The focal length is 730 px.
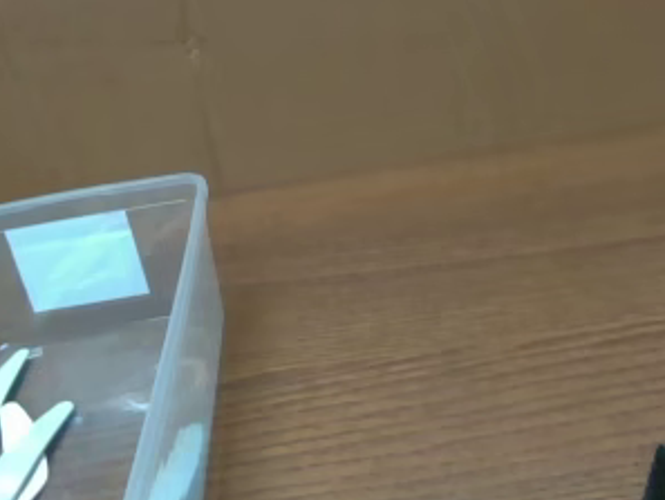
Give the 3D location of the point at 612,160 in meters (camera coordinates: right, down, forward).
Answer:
(0.221, -0.072, 0.585)

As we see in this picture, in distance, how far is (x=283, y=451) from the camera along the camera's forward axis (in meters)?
0.375

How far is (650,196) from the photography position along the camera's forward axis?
52.9 centimetres

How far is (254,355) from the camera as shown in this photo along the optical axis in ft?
1.462

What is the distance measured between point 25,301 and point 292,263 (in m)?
0.186

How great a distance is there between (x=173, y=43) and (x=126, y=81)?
0.054 metres

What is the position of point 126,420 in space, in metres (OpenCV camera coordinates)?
(-0.117, 0.096, 0.410)

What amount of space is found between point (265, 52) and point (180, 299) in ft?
1.034

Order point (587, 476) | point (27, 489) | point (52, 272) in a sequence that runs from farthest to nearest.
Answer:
point (52, 272) > point (27, 489) > point (587, 476)

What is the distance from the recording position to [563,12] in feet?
1.887

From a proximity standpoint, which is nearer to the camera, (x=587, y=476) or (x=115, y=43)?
(x=587, y=476)

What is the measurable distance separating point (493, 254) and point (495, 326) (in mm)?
79

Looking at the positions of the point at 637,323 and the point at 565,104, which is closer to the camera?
the point at 637,323

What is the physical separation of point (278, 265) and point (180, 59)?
19.8cm

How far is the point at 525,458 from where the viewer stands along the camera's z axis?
34.7 cm

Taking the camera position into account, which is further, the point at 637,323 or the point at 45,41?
the point at 45,41

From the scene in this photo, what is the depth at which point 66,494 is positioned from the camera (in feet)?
1.207

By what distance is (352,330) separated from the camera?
0.452 meters

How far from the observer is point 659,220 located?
0.501 meters

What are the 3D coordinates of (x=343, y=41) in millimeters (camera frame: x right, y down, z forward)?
(9, -169, 583)

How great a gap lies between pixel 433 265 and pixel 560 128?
0.213 metres

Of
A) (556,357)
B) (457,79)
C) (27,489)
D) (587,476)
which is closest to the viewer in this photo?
(587,476)

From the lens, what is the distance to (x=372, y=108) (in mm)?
615
